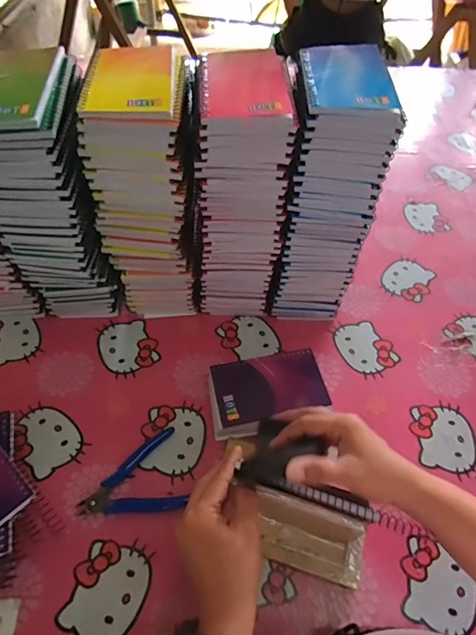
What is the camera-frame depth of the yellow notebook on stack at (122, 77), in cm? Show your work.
Edges: (80, 95), (175, 95)
Real span parallel to the image plane ~ 9.1 cm
Apparent span = 175 - 80 = 95 px
Focal length ~ 410 px
Distance from the camera = focal length * real span / apparent span = 410 * 9.1 / 95 = 39.3 cm
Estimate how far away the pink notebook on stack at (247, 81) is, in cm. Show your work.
Edges: (199, 85), (290, 85)
Real span parallel to the image plane ~ 8.6 cm
Apparent span = 290 - 199 = 91 px
Distance from the camera = focal length * real span / apparent span = 410 * 8.6 / 91 = 38.7 cm
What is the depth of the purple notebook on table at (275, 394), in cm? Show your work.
Edges: (211, 406), (324, 384)
Real span parallel to the image plane ~ 14.1 cm
Apparent span = sqrt((324 - 211)**2 + (406 - 384)**2) = 115 px
Distance from the camera = focal length * real span / apparent span = 410 * 14.1 / 115 = 50.3 cm
